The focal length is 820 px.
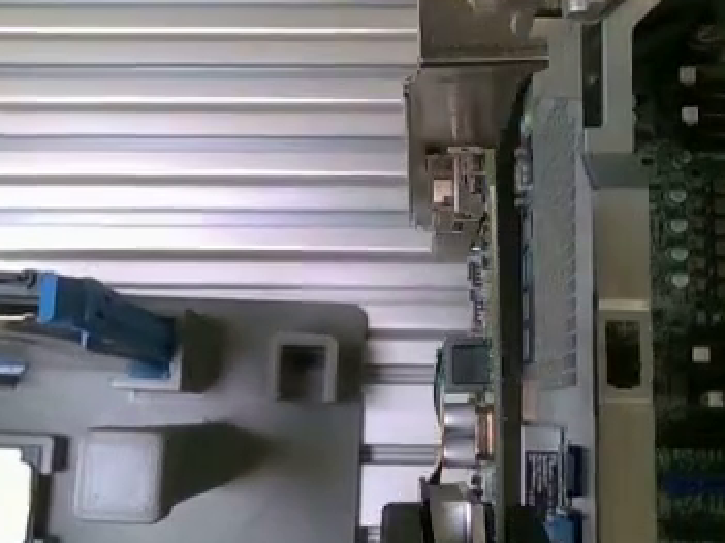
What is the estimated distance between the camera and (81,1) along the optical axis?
455 millimetres

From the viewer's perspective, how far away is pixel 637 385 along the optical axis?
231mm

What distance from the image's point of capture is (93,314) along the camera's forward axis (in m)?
0.28

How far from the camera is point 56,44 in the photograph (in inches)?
17.65

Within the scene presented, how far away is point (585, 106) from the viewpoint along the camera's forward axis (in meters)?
0.26

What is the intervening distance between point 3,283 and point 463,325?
0.22 m

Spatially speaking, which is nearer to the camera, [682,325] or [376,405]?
[682,325]

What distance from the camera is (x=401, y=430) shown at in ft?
1.32

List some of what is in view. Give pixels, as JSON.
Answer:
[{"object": "silver bracket", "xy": [469, 129]}]

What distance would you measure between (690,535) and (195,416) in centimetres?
24.2

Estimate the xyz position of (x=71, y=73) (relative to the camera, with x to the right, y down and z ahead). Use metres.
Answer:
(-0.157, -0.107, 0.448)

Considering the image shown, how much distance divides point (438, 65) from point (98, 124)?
0.34 m

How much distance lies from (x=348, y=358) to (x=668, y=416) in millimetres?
156

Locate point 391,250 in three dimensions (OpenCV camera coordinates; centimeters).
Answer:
(1.5, -1.0, 41.9)

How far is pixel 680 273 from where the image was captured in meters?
0.38

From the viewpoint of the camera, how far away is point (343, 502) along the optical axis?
0.39 metres

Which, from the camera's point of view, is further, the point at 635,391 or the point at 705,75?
the point at 705,75

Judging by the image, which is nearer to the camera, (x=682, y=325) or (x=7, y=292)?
(x=7, y=292)
